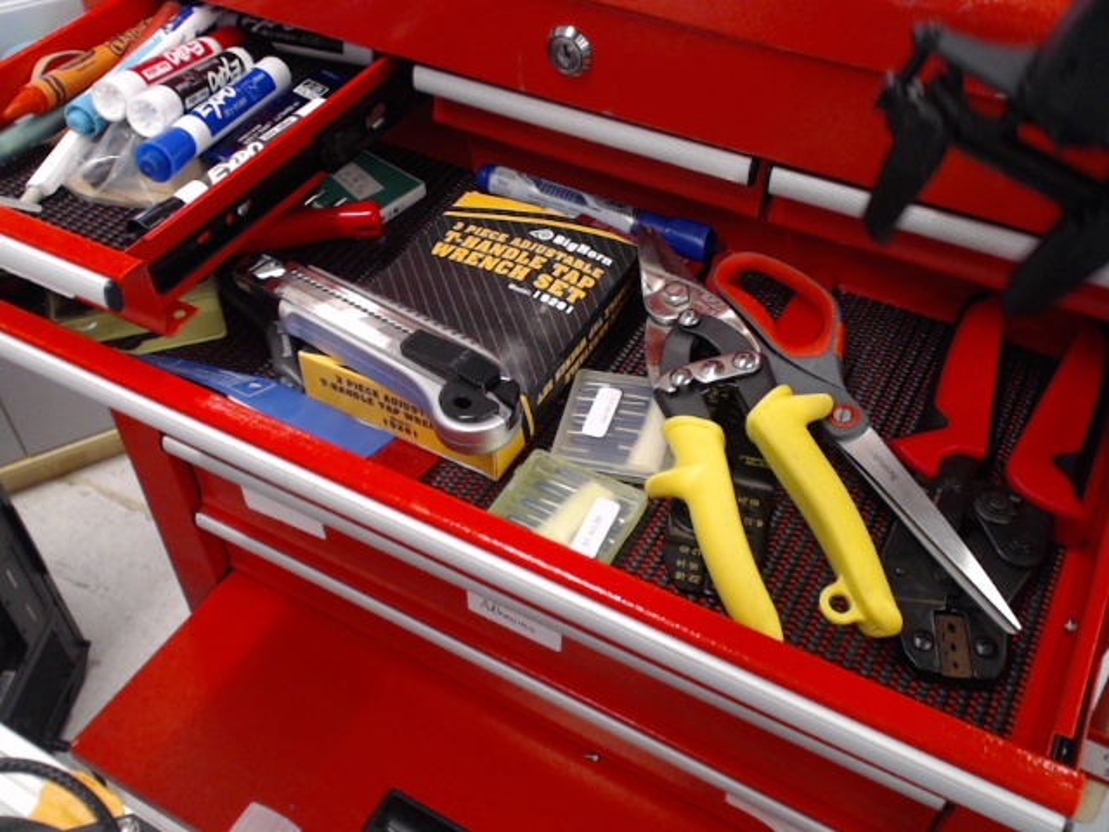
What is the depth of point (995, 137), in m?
0.323
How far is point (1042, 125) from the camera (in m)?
0.305
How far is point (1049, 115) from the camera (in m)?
0.303
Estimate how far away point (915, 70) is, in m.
0.320
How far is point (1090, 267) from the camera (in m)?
0.326
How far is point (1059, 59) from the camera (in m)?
0.292
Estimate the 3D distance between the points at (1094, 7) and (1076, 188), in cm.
5.9
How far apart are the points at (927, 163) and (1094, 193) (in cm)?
5.0
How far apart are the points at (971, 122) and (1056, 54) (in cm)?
3.5
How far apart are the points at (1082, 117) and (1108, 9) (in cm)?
3.1
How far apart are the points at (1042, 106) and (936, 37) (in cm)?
3.7
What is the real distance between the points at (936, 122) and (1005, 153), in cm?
2.5
